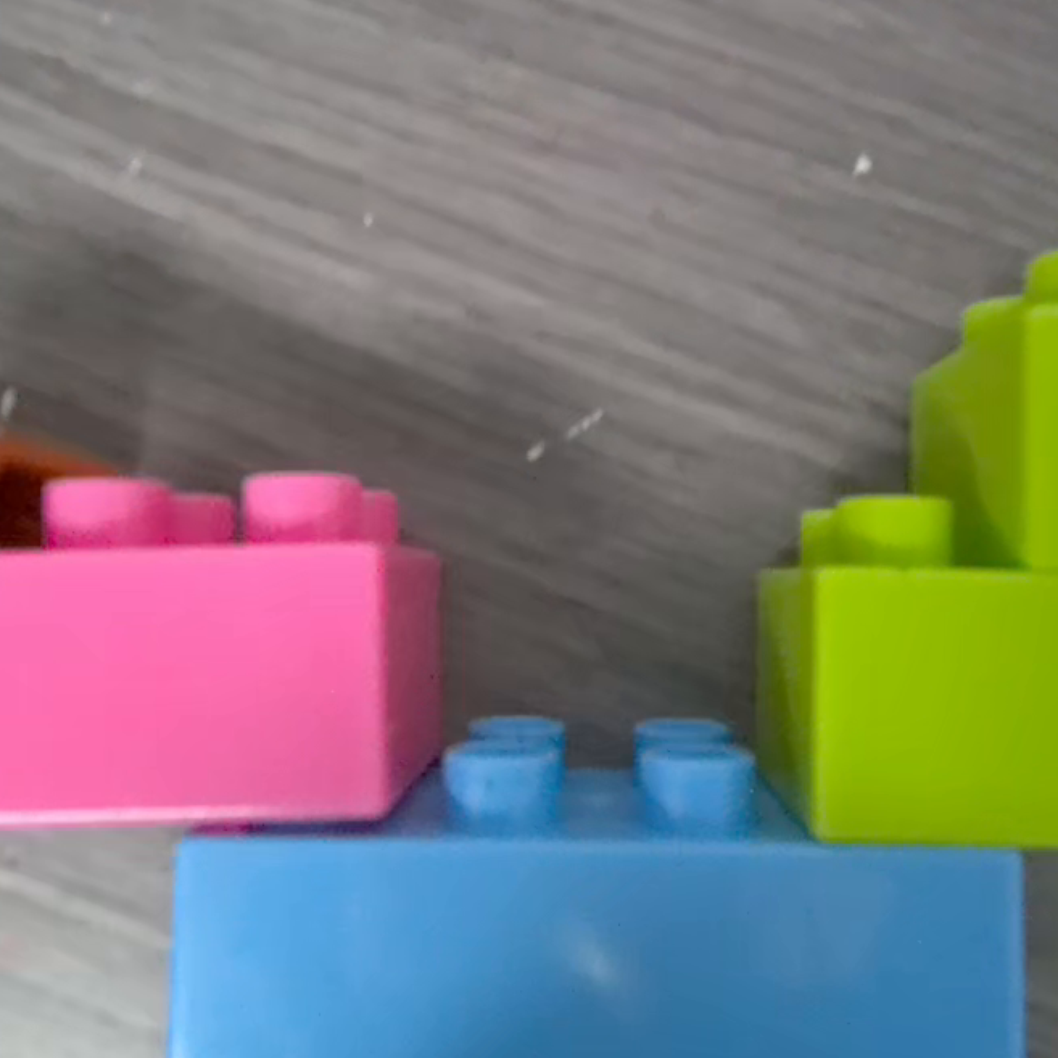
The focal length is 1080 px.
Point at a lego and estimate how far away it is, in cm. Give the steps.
Position in the image: (569, 949)
Endpoints: (175, 927), (1021, 933)
Size in pixels = √((1021 - 175)² + (933 - 927)²) = 846 px
Actual size ≈ 6.0 cm
Distance = focal length × actual size / size in pixels = 1080 × 6.0 / 846 = 7.7 cm
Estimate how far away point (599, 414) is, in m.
0.11
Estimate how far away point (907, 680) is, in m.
0.08
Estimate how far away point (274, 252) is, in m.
0.11
